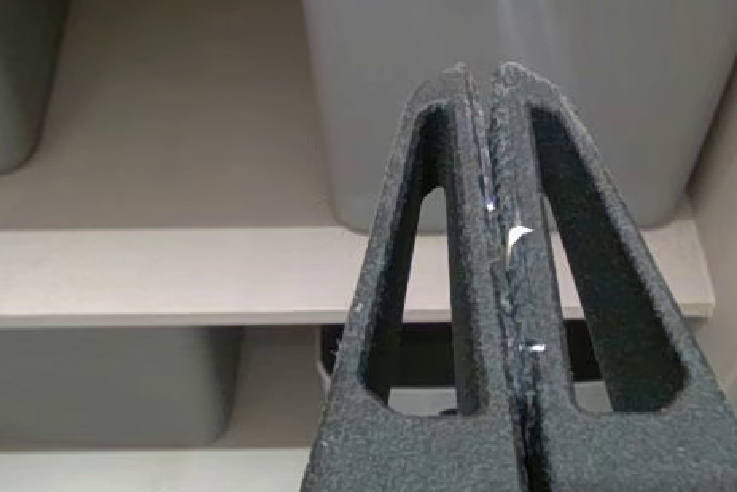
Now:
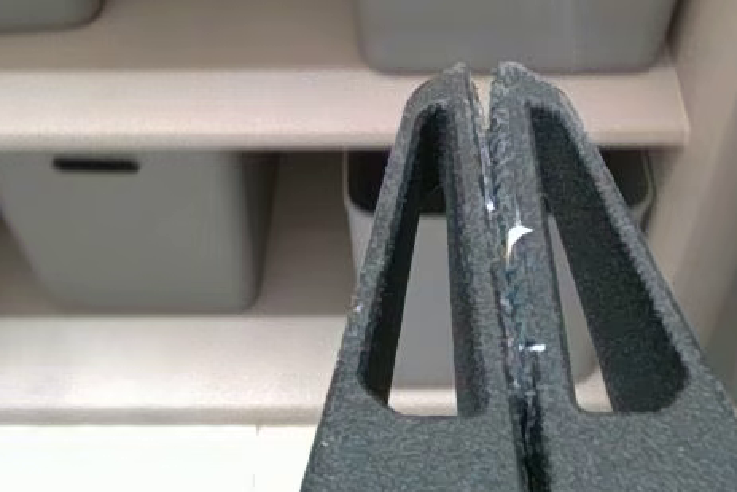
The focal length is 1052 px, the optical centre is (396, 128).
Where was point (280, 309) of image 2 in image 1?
[253, 441]
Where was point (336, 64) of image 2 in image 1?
[305, 222]
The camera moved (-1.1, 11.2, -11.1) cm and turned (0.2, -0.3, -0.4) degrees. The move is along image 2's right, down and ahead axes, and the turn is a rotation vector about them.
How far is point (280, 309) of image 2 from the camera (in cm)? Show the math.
Match in image 1: (253, 441)
Lens distortion: small
With the camera's turn undone = (253, 441) rotated by (-0.2, 0.3, 0.4) degrees = (256, 444)
Parallax in y = 444 − 309 = 135 px
Pixels from centre = 444 − 128 = 316 px
Depth = (focal length × move down − pixels from centre × move ahead) / parallax = (1052 × 11.2 − 316 × (-11.1)) / 135 = (11782.4 − (-3507.6)) / 135 = 15290 / 135 = 113.3 cm
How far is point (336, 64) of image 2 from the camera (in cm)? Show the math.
Match in image 1: (305, 222)
Lens distortion: small
With the camera's turn undone = (305, 222) rotated by (-0.2, 0.3, 0.4) degrees = (310, 225)
Parallax in y = 225 − 64 = 161 px
Pixels from centre = 225 − 128 = 97 px
Depth = (focal length × move down − pixels from centre × move ahead) / parallax = (1052 × 11.2 − 97 × (-11.1)) / 161 = (11782.4 − (-1076.7)) / 161 = 12859.1 / 161 = 79.9 cm
